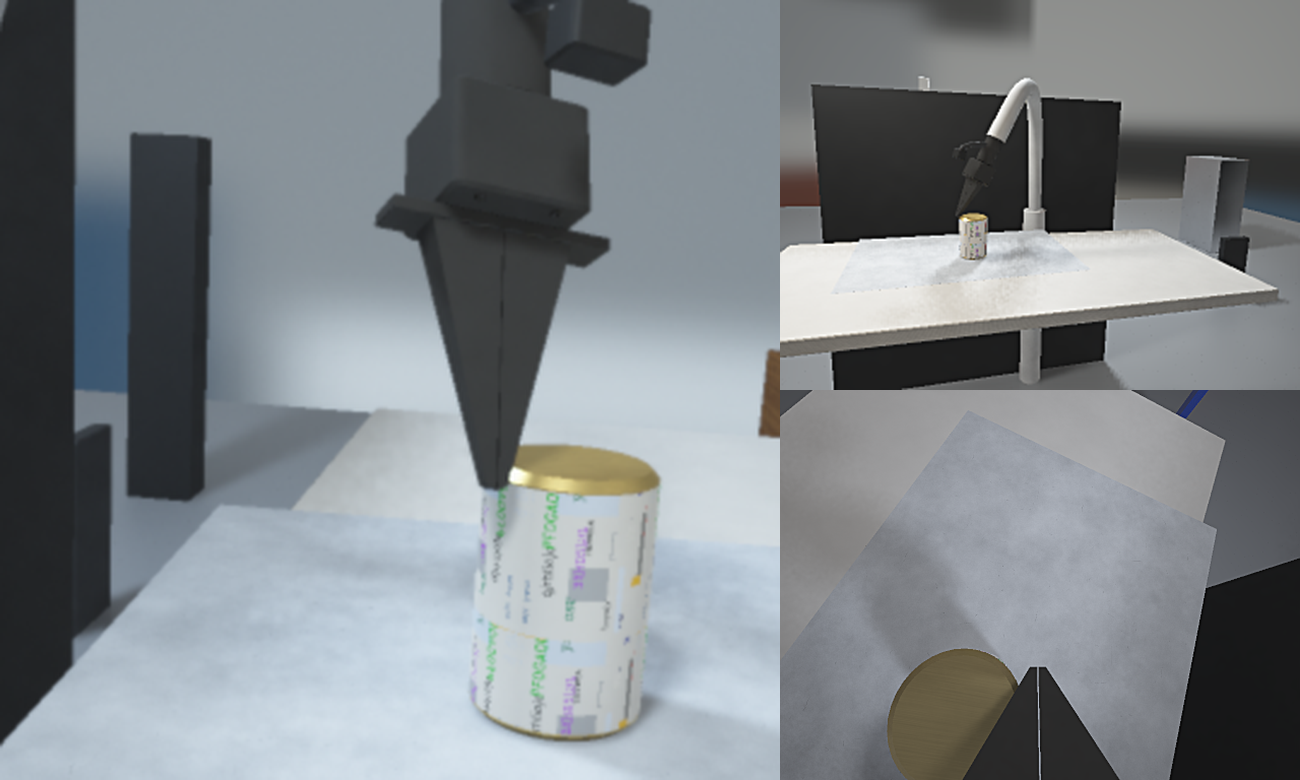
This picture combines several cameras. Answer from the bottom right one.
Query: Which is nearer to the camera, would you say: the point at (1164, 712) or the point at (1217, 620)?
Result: The point at (1164, 712)
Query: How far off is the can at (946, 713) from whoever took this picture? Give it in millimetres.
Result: 132 mm
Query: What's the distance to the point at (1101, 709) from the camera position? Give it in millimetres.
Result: 251 mm
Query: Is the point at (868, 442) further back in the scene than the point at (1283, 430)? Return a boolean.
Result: False
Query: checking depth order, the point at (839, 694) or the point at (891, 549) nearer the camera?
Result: The point at (839, 694)
